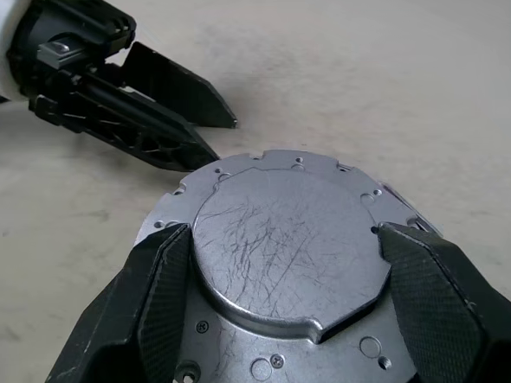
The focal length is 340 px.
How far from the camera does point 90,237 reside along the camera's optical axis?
15.2 centimetres

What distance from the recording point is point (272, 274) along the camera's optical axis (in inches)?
3.58

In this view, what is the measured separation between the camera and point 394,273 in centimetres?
9.1

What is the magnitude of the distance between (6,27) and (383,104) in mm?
198

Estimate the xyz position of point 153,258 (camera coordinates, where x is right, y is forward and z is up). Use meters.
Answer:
(-0.023, 0.075, -0.015)

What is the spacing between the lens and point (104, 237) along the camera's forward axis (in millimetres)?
152

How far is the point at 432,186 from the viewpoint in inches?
6.54

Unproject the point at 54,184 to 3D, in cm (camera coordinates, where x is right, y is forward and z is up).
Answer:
(-10.5, 17.4, 0.4)

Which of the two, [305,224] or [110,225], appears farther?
[110,225]

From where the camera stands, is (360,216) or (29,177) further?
(29,177)

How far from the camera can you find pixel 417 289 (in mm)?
78

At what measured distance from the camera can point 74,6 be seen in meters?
0.142

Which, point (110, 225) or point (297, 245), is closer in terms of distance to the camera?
point (297, 245)

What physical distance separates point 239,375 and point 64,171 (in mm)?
154

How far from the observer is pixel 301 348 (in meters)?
0.081

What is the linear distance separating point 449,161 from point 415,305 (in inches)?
4.85

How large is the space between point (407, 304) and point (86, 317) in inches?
2.79

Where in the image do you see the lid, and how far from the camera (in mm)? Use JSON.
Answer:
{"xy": [287, 248], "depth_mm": 97}
